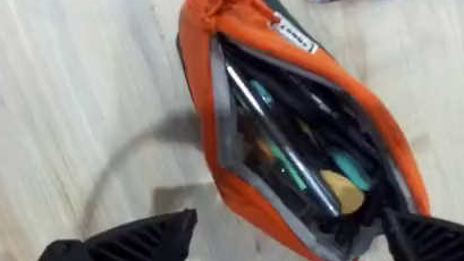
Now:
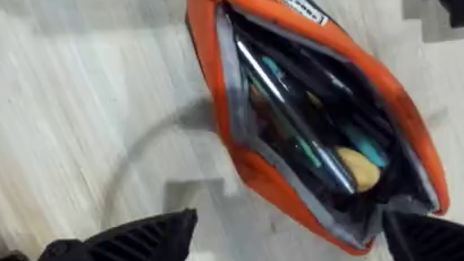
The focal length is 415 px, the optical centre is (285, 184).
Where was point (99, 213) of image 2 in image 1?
[81, 230]
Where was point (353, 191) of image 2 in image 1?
[337, 213]
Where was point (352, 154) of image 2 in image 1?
[336, 178]
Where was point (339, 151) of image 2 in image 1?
[324, 174]
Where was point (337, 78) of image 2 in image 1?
[324, 103]
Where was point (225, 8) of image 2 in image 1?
[218, 39]
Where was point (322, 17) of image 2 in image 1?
[312, 45]
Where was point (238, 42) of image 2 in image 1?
[229, 69]
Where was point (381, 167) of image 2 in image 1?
[365, 191]
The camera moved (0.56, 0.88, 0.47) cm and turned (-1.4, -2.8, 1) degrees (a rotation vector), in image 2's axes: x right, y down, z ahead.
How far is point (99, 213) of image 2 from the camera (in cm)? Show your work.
Same point in image 1: (81, 230)
Lens distortion: small
With the camera's turn undone = (81, 230) rotated by (1.4, 2.8, -1) degrees = (107, 222)
Disparity in y = 222 - 213 = 9 px, too small to triangulate
Depth by eye ~ 33.5 cm
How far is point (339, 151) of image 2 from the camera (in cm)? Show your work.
Same point in image 1: (324, 174)
Lens distortion: small
With the camera's turn undone = (324, 174) rotated by (1.4, 2.8, -1) degrees = (344, 163)
Disparity in y = 163 - 151 = 12 px
Pixels from centre = 163 - 184 = -21 px
Depth = (focal length * move down - pixels from centre * move ahead) / disparity = (415 * 0.88 - (-21) * 0.47) / 12 = (365.2 - (-9.87)) / 12 = 375.07 / 12 = 31.3 cm
